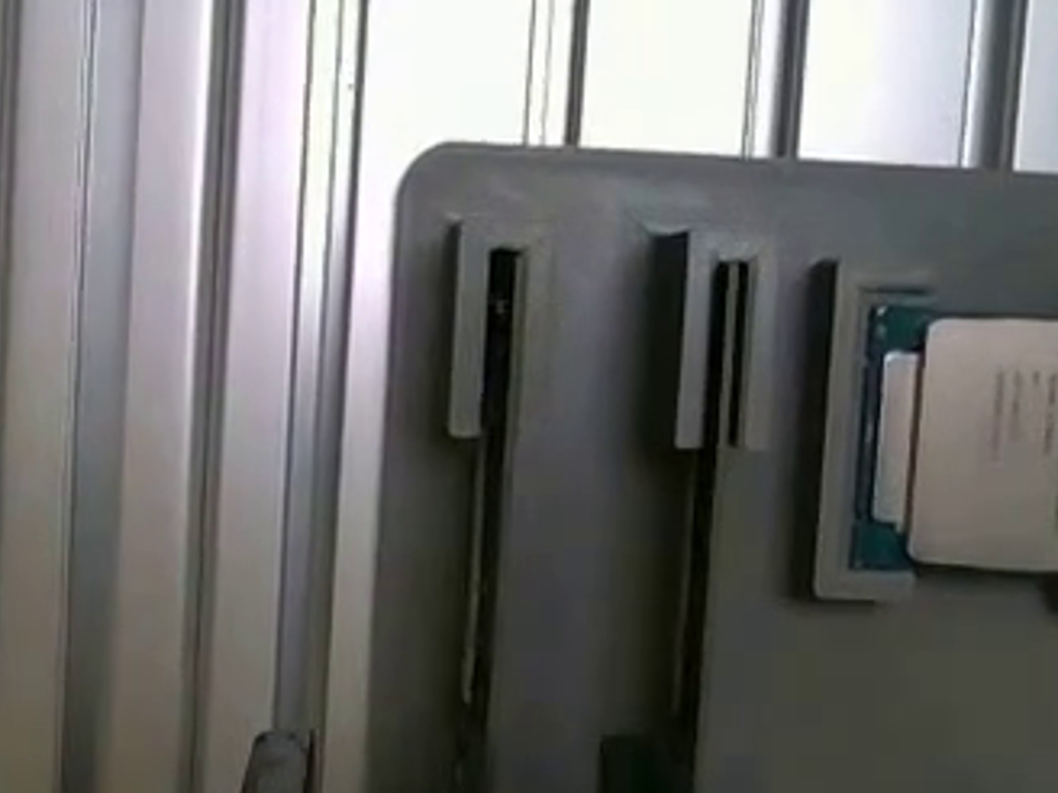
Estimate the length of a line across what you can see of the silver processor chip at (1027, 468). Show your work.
Physical size ≈ 4.1 cm
Opposite edges: (1019, 568), (1039, 321)
Size in the image = √((1039 − 1019)² + (568 − 321)²) = 248 px
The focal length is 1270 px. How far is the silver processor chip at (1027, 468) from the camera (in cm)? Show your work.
Depth = focal length × physical size / size in the image = 1270 × 4.1 / 248 = 21.0 cm
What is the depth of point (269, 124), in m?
0.228
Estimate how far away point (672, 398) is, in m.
0.206
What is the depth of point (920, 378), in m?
0.210
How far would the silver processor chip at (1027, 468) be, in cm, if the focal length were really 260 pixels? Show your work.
Depth = focal length × physical size / size in the image = 260 × 4.1 / 248 = 4.3 cm
